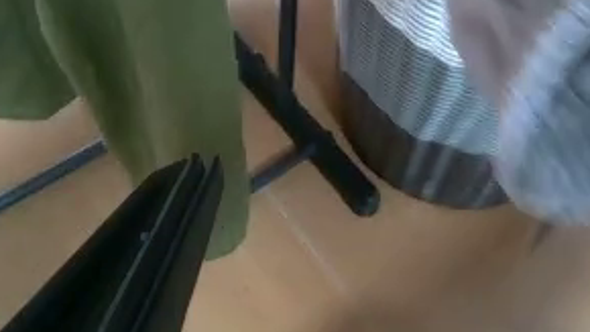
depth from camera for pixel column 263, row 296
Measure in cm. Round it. Around 86 cm.
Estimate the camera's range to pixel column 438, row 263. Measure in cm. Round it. Around 89 cm.
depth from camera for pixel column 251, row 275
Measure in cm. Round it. Around 87 cm.
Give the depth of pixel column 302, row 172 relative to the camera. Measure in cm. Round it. Around 94 cm.
